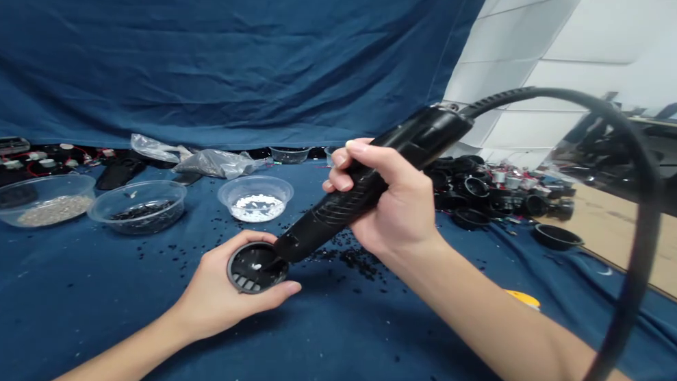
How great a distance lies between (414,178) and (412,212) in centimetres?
2.8

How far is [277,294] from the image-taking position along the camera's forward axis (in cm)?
20.3

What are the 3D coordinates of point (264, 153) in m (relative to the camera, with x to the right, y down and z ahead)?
(-0.231, -0.154, 0.644)

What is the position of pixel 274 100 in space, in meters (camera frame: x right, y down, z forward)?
(-0.170, -0.318, 0.531)

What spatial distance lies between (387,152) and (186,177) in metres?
0.549

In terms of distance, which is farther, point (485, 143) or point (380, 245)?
point (485, 143)

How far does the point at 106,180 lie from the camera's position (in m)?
0.407

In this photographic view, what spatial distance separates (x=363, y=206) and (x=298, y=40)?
54.6 centimetres

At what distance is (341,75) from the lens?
52.9 cm

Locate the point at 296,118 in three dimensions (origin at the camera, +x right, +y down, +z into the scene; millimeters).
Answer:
(-121, -282, 602)

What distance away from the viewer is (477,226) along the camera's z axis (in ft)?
1.588

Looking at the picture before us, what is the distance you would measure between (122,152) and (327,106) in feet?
1.965

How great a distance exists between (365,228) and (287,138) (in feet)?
1.787

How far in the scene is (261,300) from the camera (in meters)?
0.198

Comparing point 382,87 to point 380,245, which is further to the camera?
point 382,87

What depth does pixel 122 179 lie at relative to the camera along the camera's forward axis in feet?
1.412

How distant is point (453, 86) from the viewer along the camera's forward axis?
61.8cm

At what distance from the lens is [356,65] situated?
0.517m

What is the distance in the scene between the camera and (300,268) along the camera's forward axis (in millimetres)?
338

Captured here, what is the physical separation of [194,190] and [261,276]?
0.353m
